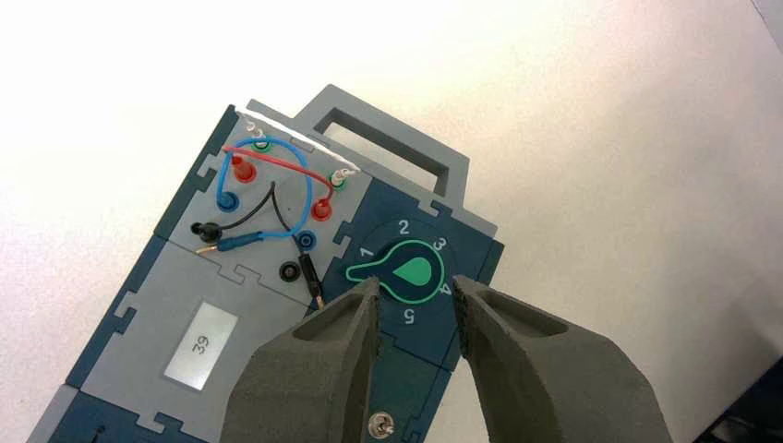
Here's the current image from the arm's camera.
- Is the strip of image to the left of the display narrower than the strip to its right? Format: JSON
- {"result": "yes"}
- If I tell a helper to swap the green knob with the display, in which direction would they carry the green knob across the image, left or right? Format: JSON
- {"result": "left"}
